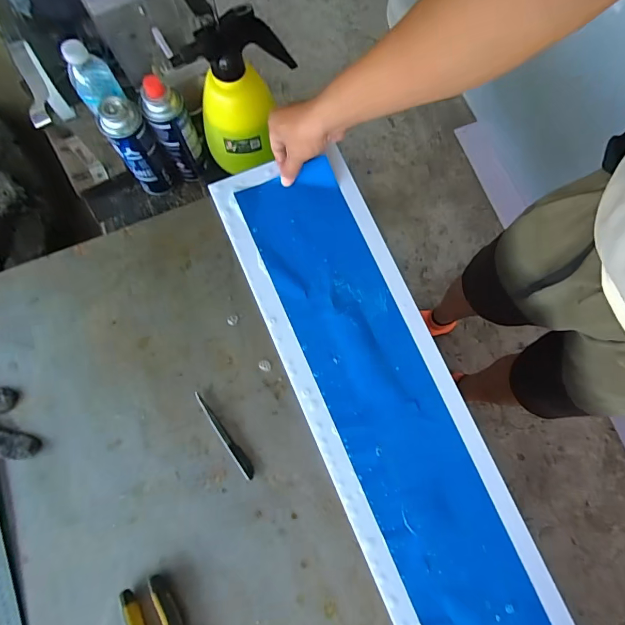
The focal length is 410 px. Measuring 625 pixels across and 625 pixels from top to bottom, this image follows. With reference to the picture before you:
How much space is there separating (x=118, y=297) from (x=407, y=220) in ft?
3.56

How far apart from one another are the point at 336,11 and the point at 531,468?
1.79 m

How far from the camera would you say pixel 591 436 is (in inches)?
46.85

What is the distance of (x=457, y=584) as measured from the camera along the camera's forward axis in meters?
0.46

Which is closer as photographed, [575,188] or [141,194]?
[575,188]

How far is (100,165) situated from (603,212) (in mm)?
802

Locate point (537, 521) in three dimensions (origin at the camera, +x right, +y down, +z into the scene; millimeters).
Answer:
(679, 631, 1132)

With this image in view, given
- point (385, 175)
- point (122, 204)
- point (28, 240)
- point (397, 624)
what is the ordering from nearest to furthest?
point (397, 624) < point (122, 204) < point (28, 240) < point (385, 175)

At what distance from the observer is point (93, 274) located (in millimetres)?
585

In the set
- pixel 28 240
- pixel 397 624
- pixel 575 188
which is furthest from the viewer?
pixel 28 240

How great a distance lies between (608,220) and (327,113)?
32.0cm

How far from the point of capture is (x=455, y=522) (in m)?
0.49

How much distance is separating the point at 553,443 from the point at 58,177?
1.77 metres

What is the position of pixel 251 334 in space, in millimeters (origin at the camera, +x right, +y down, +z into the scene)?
(-81, 32, 558)

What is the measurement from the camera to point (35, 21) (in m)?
0.91

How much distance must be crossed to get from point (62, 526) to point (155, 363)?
0.723ft

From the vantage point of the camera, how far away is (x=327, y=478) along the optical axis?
0.50 meters

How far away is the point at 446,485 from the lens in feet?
1.66

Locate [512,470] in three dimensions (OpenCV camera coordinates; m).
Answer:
(0.613, 0.486, 1.171)

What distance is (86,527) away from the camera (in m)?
0.49

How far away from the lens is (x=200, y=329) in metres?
0.56

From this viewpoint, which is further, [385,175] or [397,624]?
[385,175]

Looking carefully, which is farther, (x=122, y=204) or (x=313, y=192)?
(x=122, y=204)
